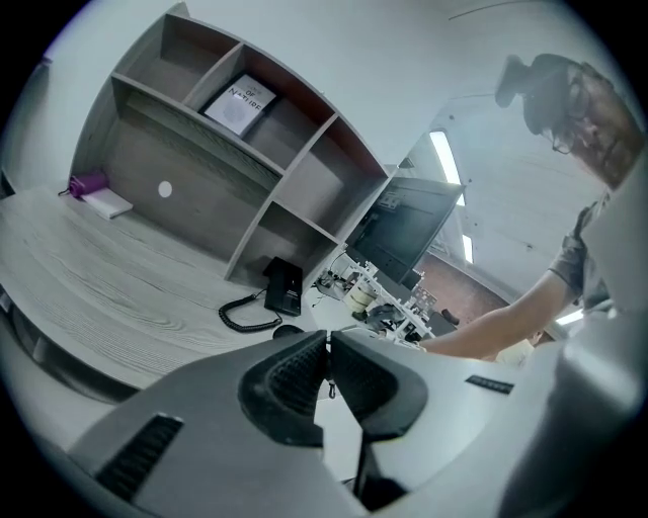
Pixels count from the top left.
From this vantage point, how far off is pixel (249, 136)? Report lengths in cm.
34.6 cm.
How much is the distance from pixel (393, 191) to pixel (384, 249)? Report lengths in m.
0.482 m.
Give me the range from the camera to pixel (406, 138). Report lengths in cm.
52.2 cm.
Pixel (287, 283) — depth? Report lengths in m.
0.496 m.
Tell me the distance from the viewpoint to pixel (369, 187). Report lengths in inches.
19.8 in.
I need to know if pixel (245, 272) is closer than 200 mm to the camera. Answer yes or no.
No.
